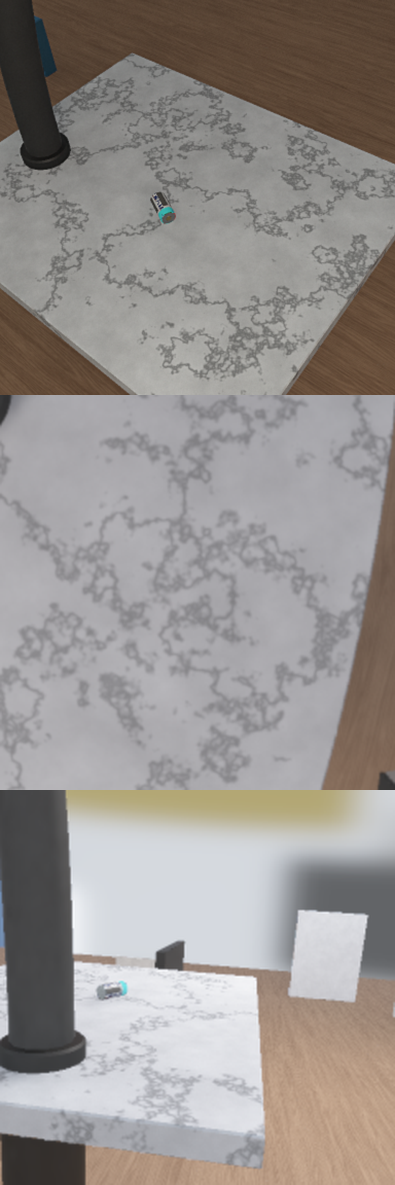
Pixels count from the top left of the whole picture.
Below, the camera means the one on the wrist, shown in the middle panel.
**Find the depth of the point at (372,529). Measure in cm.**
38.9 cm

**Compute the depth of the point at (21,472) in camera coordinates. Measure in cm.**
38.2 cm

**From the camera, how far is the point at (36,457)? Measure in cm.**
38.2 cm

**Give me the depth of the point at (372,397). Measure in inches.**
15.1 in

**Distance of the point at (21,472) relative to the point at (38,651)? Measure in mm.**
138 mm

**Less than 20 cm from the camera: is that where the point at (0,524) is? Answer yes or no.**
no

